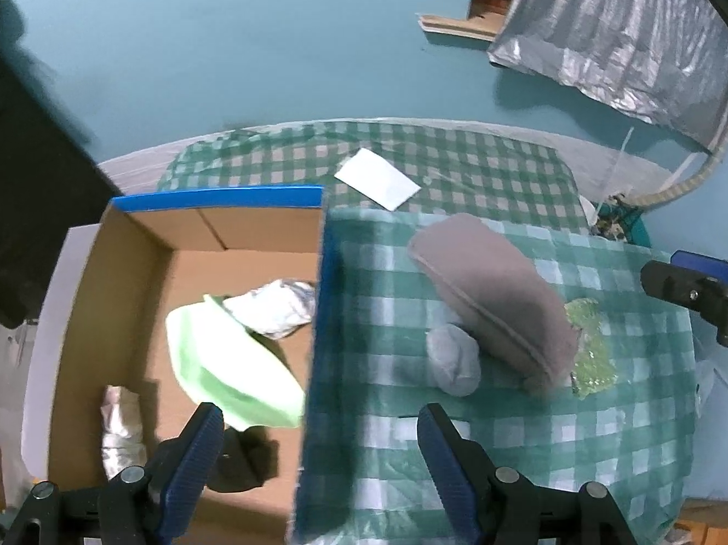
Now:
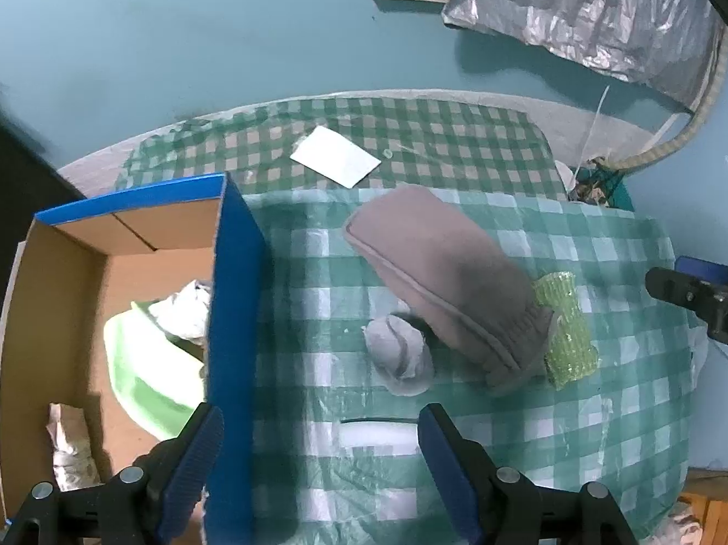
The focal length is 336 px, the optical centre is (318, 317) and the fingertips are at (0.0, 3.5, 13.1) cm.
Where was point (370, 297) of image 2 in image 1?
[427, 309]
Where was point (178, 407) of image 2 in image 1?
[244, 397]
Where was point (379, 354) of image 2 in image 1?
[440, 358]
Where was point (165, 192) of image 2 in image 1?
[261, 195]
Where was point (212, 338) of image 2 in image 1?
[315, 334]
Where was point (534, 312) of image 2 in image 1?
[566, 329]
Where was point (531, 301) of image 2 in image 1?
[563, 320]
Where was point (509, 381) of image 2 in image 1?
[543, 388]
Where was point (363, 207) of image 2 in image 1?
[424, 229]
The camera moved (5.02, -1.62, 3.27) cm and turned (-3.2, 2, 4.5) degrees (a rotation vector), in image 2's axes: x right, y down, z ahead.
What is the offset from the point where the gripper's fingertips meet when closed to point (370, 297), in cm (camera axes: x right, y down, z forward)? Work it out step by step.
Same point in image 1: (427, 309)
Lens distortion: too large to triangulate
Estimated depth ≈ 29.1 cm
Right of the camera = (x − centre x) × depth ÷ focal length = (370 − 318) × 29.1 ÷ 336 = 4.5 cm
Down from the camera = (y − centre y) × depth ÷ focal length = (297 − 317) × 29.1 ÷ 336 = -1.7 cm
From the fingertips = (right, down, depth) − fingertips = (4.5, -1.7, 29.1) − (0.0, 3.5, 13.1) = (4.5, -5.2, 16.0) cm
Between the fingers? no
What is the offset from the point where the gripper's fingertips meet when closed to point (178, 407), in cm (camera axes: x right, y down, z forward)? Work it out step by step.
Same point in image 1: (244, 397)
Lens distortion: too large to triangulate
Estimated depth ≈ 27.0 cm
Right of the camera ≈ -12.3 cm
Down from the camera ≈ 7.9 cm
From the fingertips = (right, down, depth) − fingertips = (-12.3, 7.9, 27.0) − (0.0, 3.5, 13.1) = (-12.3, 4.4, 13.9) cm
Between the fingers? no
